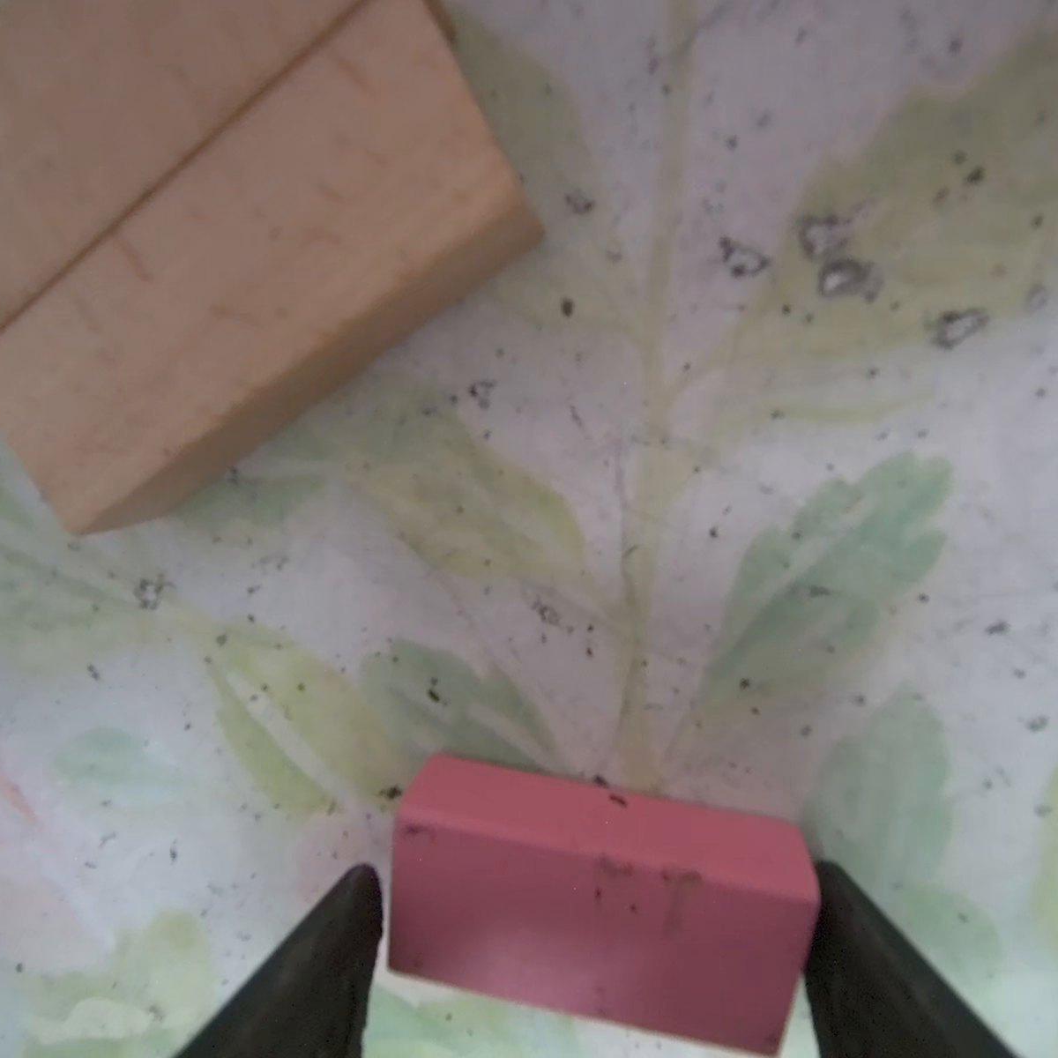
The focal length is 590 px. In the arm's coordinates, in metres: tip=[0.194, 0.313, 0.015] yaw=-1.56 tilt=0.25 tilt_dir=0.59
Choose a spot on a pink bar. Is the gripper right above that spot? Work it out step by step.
Pink bar: pixel (574, 897)
Where the gripper would land: (582, 901)
Gap right in the image ≈ 0.000 m
Gap up in the image ≈ 0.008 m
Image right, in the arm's axes = (cos(yaw), sin(yaw)) = (cos(-1.56), sin(-1.56)) = (0.011, -1.000)
Image up, in the arm's axes = (-sin(yaw), cos(yaw)) = (1.000, 0.011)
Move = gap right × image right + gap up × image up = 0.000 × (0.011, -1.000) + 0.008 × (1.000, 0.011) = (0.008, 0.000) m
Target = tip + move = (0.194, 0.313) + (0.008, 0.000) = (0.202, 0.313) m
Distance to move = √(0.008² + 0.000²) = 0.008 m
Lined up (within 0.02 m)? 0.008 < 0.02, so yes
